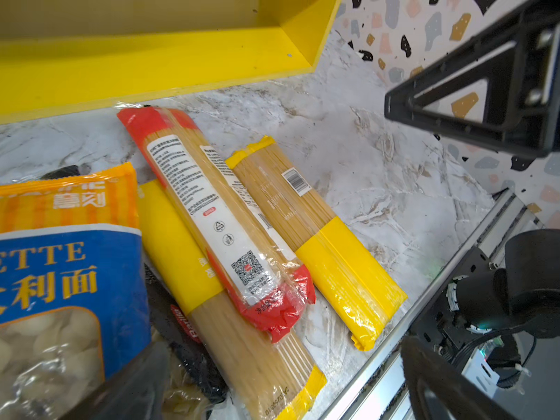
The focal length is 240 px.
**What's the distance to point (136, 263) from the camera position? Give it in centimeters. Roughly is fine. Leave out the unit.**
17

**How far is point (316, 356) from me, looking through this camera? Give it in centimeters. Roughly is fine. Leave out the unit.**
25

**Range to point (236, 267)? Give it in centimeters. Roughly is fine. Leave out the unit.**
22

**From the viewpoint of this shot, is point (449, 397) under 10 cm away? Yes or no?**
yes

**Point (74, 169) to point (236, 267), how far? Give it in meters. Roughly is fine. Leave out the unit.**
0.19

